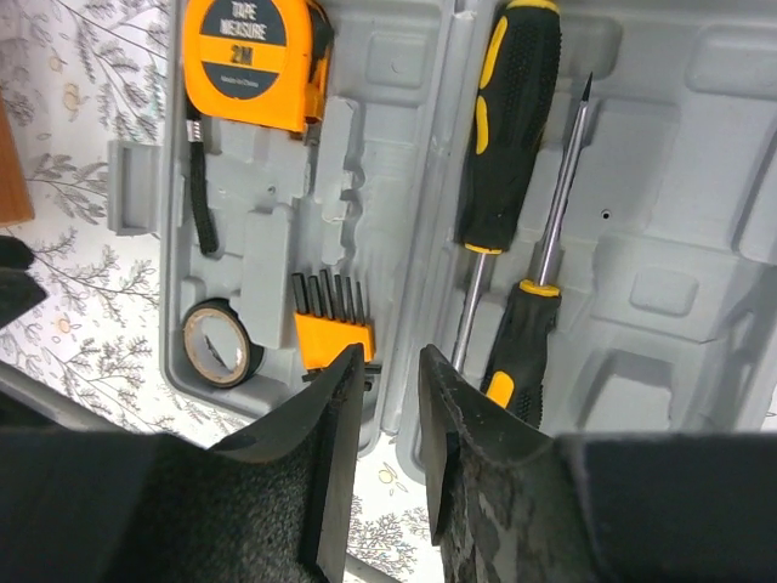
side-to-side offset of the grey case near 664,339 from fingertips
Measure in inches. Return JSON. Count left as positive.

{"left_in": -4}

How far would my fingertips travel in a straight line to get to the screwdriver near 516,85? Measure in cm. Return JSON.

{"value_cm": 10}

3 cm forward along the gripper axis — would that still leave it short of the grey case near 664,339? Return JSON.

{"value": false}

